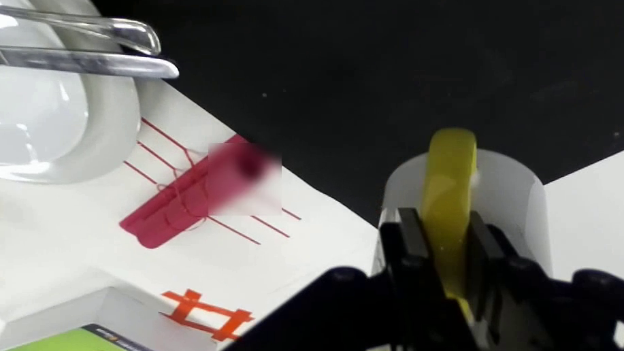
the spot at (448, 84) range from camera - 30.3 cm
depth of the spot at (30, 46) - 30.5 cm
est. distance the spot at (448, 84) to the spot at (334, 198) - 13.9 cm
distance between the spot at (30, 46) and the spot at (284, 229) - 23.1 cm
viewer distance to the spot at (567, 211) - 37.1 cm
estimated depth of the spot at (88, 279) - 56.0 cm
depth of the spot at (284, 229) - 44.4 cm
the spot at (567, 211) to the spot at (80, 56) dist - 35.0 cm
